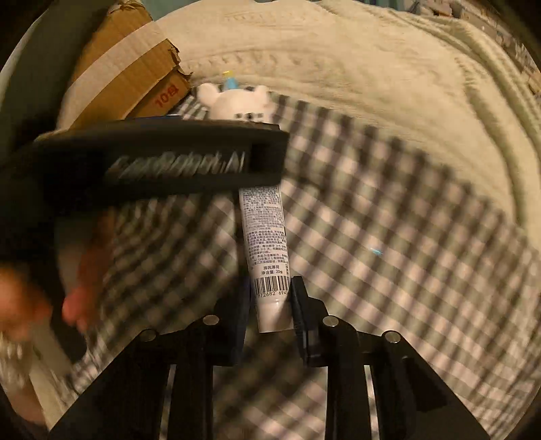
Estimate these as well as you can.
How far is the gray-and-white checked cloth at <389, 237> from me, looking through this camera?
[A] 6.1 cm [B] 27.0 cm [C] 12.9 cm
[C] 12.9 cm
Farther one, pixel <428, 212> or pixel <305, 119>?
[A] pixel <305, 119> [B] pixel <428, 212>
[A] pixel <305, 119>
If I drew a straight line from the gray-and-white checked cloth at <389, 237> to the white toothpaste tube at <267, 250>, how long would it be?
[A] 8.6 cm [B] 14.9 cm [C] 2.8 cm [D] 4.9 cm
[A] 8.6 cm
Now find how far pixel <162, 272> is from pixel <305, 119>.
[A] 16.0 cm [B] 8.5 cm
[A] 16.0 cm
